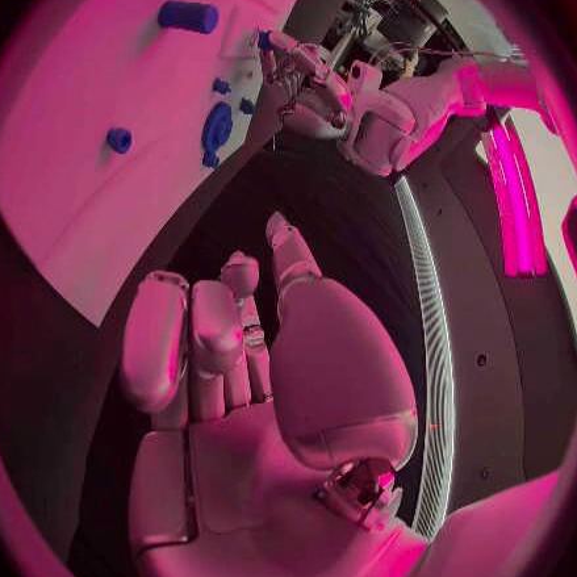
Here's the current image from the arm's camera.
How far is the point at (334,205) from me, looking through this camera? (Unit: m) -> 1.258m
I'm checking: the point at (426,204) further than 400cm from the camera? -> no
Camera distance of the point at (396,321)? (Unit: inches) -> 42.6in
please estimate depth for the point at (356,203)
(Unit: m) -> 1.473m
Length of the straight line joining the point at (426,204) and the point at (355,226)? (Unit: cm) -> 151.6cm
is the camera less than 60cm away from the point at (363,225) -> no
